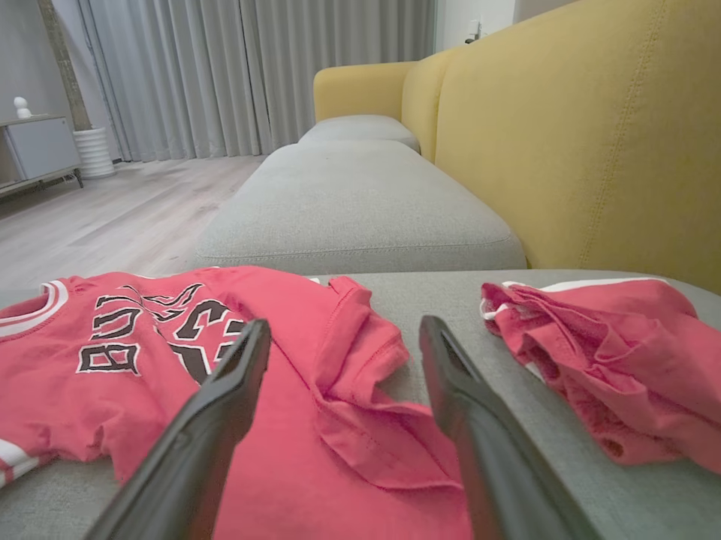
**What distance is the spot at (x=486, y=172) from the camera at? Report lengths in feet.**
2.9 ft

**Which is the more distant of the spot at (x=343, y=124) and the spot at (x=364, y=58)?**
the spot at (x=364, y=58)

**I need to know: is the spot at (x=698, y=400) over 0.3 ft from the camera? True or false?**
true

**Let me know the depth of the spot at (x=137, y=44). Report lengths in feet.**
10.3 ft

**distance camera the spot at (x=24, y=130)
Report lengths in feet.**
6.9 ft

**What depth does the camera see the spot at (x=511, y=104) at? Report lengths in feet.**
2.4 ft

